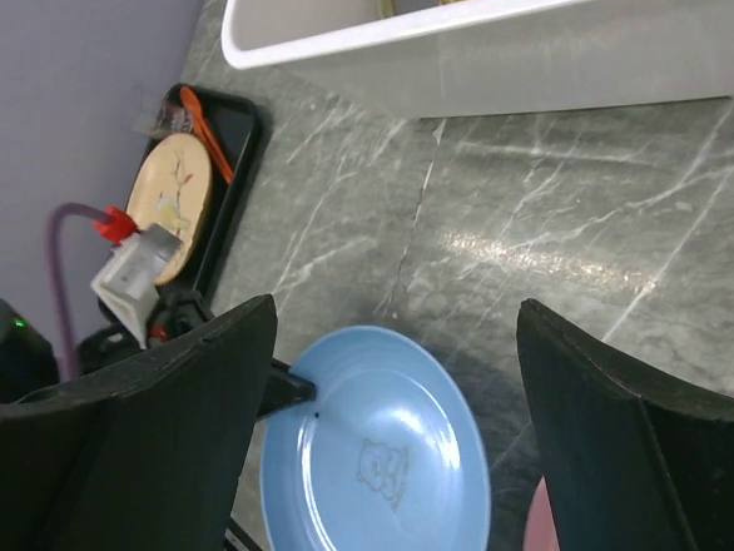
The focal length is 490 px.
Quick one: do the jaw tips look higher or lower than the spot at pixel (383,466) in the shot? higher
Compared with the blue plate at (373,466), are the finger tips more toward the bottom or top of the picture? top
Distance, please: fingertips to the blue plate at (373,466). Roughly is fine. 24cm
